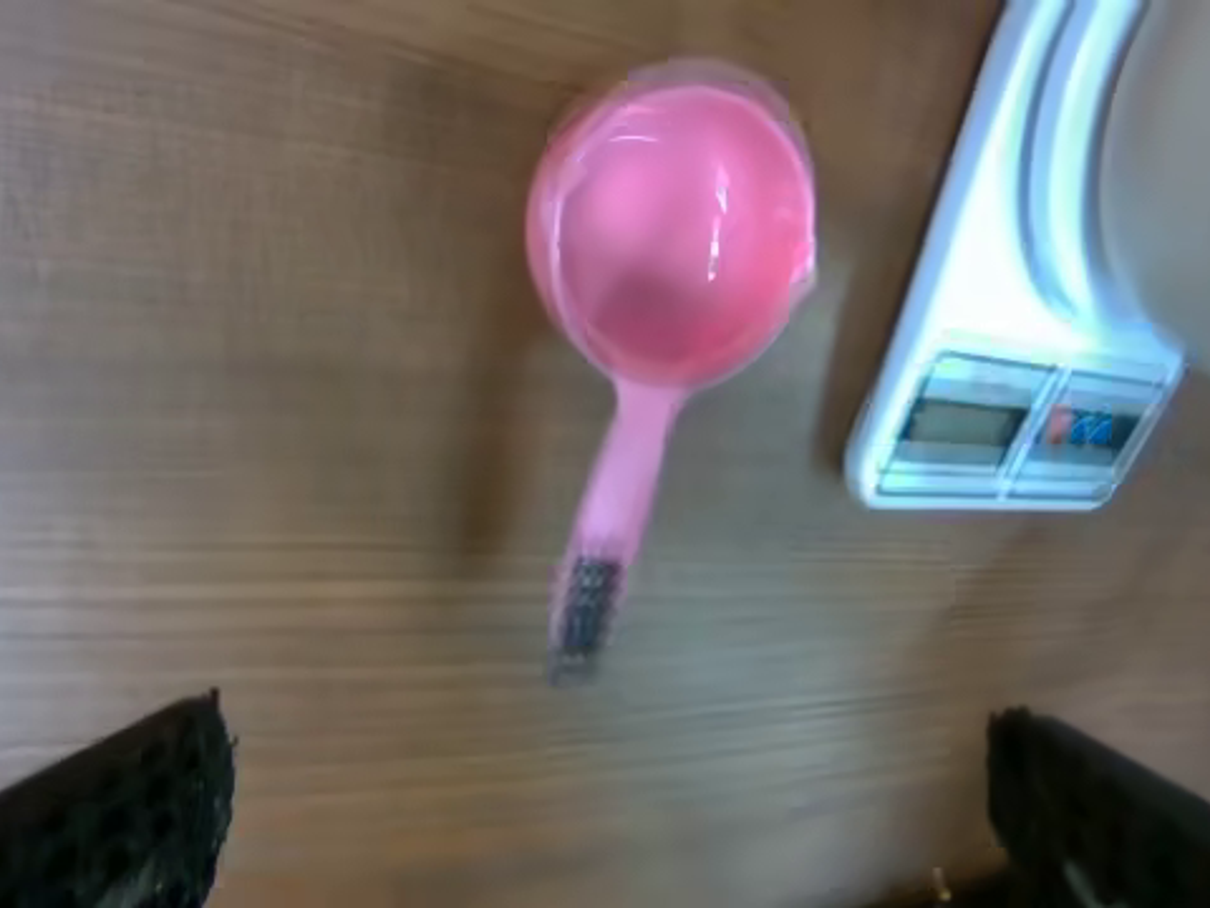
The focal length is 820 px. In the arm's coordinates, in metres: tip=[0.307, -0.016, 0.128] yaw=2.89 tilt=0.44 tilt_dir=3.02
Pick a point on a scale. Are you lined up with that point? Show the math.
Scale: pixel (1034, 369)
Going straight down, the gripper lands at: (399, 390)
Error right in the image ≈ 0.217 m
Error up in the image ≈ -0.016 m, ignoring height (the point only appears above the landing spot because of the viewpoint)
Image right, in the arm's axes = (cos(yaw), sin(yaw)) = (cos(2.89), sin(2.89)) = (-0.969, 0.249)
Image up, in the arm's axes = (-sin(yaw), cos(yaw)) = (-0.249, -0.969)
Move = error right * image right + error up * image up = 0.217 * (-0.969, 0.249) + (-0.016) * (-0.249, -0.969) = (-0.206, 0.070) m
Target = tip + move = (0.307, -0.016) + (-0.206, 0.070) = (0.101, 0.054) m
Length of the move = sqrt((-0.206)^2 + 0.070^2) = 0.218 m
Lined up (within 0.02 m)? 0.218 >= 0.02, so no
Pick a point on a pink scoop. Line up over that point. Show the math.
Pink scoop: pixel (669, 205)
Going straight down, the gripper lands at: (399, 390)
Error right in the image ≈ 0.075 m
Error up in the image ≈ 0.044 m
Image right, in the arm's axes = (cos(yaw), sin(yaw)) = (cos(2.89), sin(2.89)) = (-0.969, 0.249)
Image up, in the arm's axes = (-sin(yaw), cos(yaw)) = (-0.249, -0.969)
Move = error right * image right + error up * image up = 0.075 * (-0.969, 0.249) + 0.044 * (-0.249, -0.969) = (-0.084, -0.024) m
Target = tip + move = (0.307, -0.016) + (-0.084, -0.024) = (0.223, -0.040) m
Length of the move = sqrt((-0.084)^2 + (-0.024)^2) = 0.087 m
Already lined up (within 0.02 m)? 0.087 >= 0.02, so no
